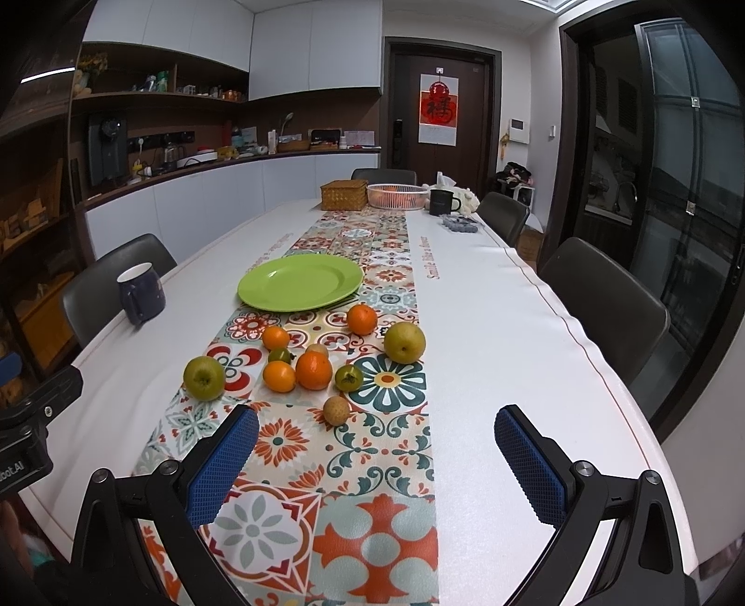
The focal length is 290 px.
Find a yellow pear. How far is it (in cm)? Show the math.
Location: (404, 341)
Edge pixels: (384, 334), (424, 350)
Span in pixels = sqrt((424 - 384)^2 + (350 - 334)^2) = 43 px
Real span: about 4.8 cm
Depth = focal length * real span / span in pixels = 290 * 4.8 / 43 = 32.4 cm
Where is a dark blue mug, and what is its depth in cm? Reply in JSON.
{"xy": [141, 293], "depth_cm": 36.5}
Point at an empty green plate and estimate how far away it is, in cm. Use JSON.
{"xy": [301, 281], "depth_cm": 49.9}
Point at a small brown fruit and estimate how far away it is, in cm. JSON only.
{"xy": [336, 410], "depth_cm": 24.9}
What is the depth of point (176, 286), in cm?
50.3
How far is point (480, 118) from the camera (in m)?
1.93
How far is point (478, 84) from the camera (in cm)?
174.5
